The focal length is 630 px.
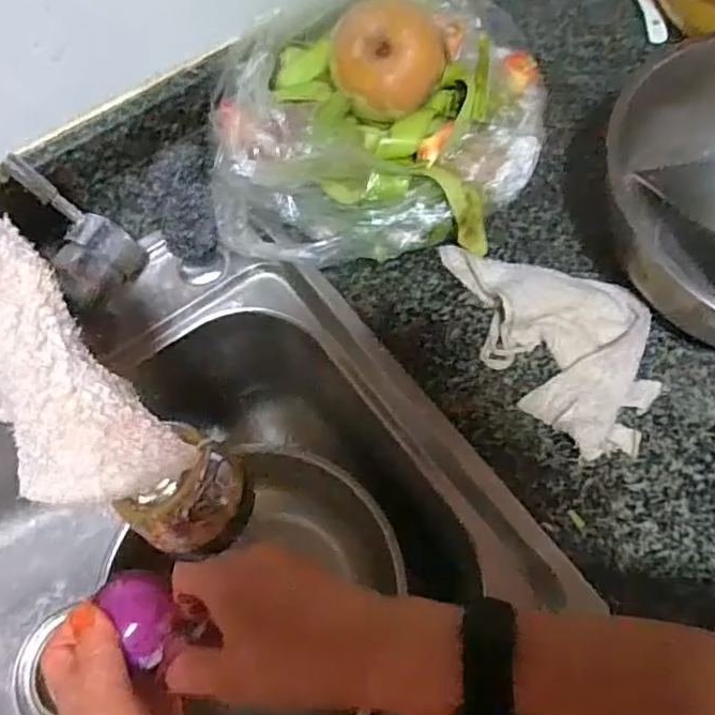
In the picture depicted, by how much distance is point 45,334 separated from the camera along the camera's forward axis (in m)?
0.200

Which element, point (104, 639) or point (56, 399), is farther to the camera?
point (104, 639)

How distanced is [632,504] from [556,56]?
40.4 cm

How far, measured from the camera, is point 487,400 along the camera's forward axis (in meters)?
0.451

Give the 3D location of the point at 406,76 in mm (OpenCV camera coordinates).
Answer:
(34, -195, 436)

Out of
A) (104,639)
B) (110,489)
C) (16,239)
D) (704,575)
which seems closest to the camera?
(16,239)

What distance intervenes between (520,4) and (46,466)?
588 millimetres

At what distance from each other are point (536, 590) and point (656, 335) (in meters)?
0.208

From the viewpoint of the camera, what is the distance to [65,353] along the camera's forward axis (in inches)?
8.07

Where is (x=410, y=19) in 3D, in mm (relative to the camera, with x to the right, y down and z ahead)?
(36, -227, 421)

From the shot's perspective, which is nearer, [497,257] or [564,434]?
[564,434]

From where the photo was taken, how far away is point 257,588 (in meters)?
0.319

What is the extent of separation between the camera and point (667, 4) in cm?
57.9

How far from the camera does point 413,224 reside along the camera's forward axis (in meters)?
0.457

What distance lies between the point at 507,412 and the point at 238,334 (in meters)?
0.276

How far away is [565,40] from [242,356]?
42.3 centimetres

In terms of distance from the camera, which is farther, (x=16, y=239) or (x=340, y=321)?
(x=340, y=321)

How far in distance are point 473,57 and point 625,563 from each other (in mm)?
362

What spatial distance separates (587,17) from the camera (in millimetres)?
588

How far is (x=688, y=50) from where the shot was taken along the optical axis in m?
0.451

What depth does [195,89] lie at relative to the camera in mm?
503

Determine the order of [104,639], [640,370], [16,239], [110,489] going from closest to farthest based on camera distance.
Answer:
[16,239] < [110,489] < [104,639] < [640,370]

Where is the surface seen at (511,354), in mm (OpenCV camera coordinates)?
(112, -2, 459)
